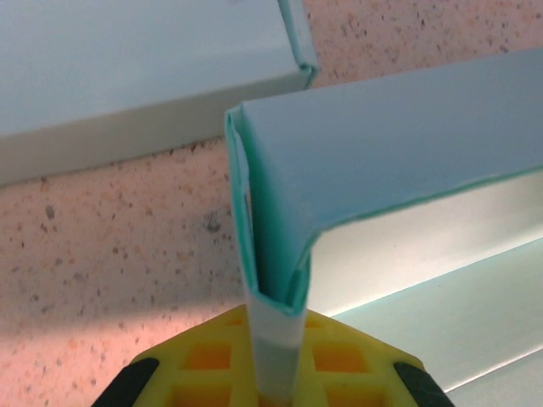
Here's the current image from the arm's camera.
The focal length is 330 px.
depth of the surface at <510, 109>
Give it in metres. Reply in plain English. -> The distance between the lens and the surface at <510, 109> is 0.079 m.
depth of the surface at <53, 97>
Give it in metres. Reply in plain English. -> The distance between the lens and the surface at <53, 97> is 0.093 m.
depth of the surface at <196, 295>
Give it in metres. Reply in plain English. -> The distance between the lens and the surface at <196, 295> is 0.136 m.
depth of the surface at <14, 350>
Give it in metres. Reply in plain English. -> The distance between the lens and the surface at <14, 350> is 0.125 m.
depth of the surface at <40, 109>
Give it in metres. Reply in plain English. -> The distance between the lens and the surface at <40, 109> is 0.092 m.
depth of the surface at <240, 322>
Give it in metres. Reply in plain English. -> The distance between the lens and the surface at <240, 322> is 0.078 m.
